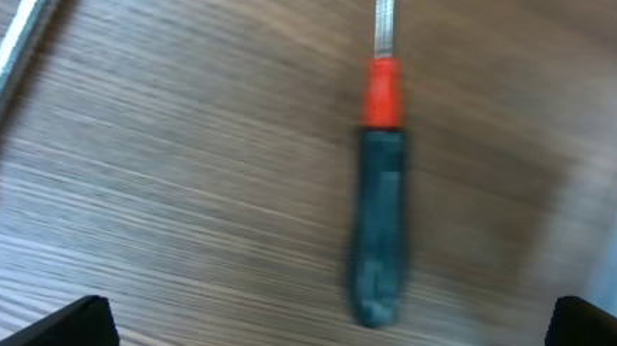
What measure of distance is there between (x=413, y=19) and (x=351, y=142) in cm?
5.0

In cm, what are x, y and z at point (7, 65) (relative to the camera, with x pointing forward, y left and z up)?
(15.7, 10.0, 3.6)

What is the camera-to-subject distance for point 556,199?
0.181 m

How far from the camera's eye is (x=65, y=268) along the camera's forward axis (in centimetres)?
17.7

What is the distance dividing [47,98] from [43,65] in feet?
0.036

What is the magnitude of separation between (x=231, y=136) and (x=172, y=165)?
24 millimetres

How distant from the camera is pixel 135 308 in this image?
183 millimetres

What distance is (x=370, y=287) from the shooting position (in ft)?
0.549

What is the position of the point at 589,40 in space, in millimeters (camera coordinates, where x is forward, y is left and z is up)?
(165, -106, 50)

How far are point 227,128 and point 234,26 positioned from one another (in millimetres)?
36

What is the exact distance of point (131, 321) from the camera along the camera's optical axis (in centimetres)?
18.4

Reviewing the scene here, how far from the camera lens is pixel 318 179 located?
173mm

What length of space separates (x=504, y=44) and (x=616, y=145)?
2.53 inches

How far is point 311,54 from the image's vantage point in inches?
6.36

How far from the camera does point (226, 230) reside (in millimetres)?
177

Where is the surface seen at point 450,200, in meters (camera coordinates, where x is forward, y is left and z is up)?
(0.178, -0.056, -0.011)

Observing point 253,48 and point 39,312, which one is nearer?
point 253,48

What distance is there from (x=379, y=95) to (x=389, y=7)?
31 mm

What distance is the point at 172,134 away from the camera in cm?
16.6
